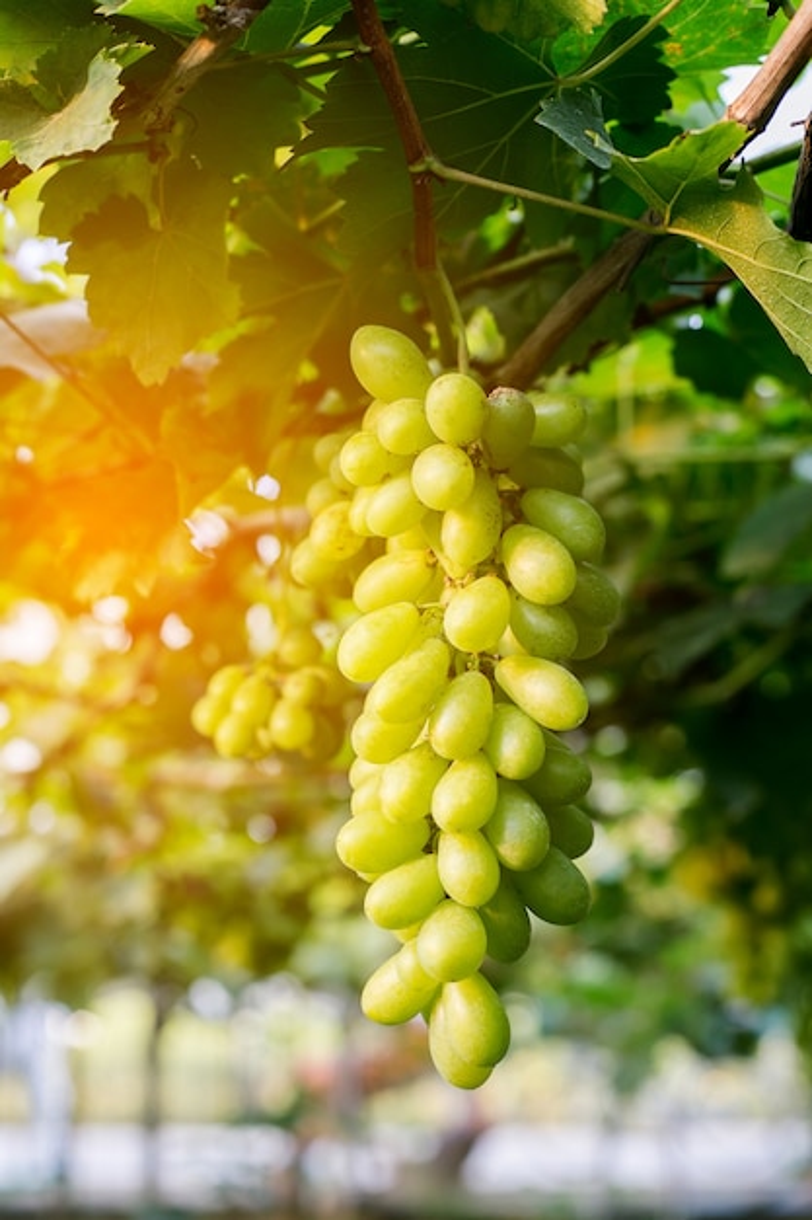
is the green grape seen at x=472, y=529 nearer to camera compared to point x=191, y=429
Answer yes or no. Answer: Yes.
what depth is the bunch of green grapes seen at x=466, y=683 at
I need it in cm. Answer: I'd estimate 62.2 cm.
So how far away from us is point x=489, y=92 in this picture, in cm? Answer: Depth: 68.6 cm.
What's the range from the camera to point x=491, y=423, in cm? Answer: Roughly 64.0 cm.
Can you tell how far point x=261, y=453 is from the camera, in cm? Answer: Its depth is about 85.1 cm.
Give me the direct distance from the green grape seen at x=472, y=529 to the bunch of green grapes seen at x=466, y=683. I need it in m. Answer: I get 0.048 m.
